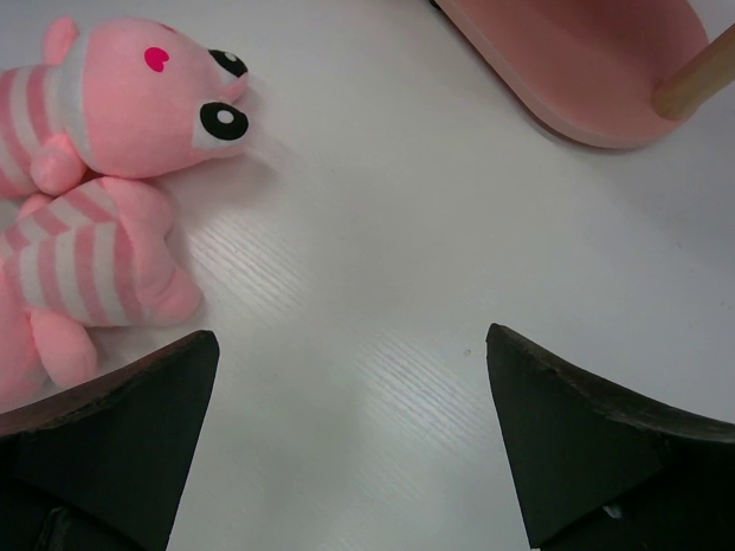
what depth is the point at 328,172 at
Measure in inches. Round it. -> 14 inches, roughly.
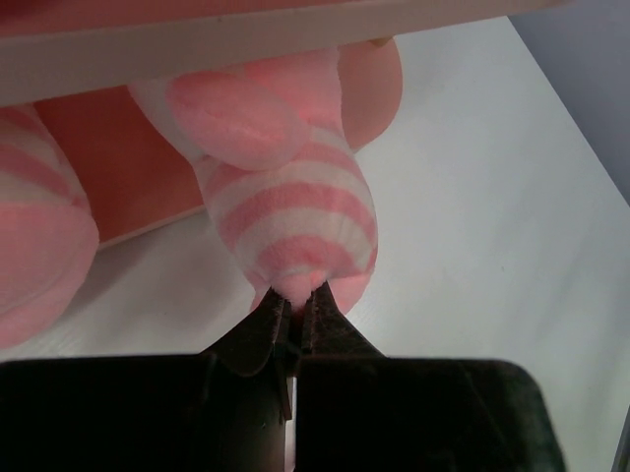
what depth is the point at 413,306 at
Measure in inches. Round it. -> 12 inches, roughly.
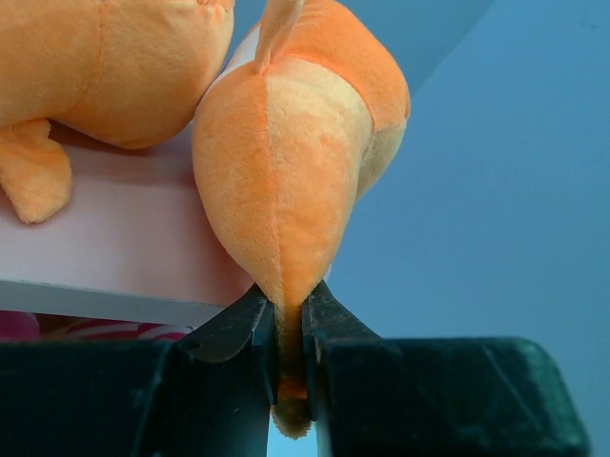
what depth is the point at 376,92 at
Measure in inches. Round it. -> 6 inches, roughly.
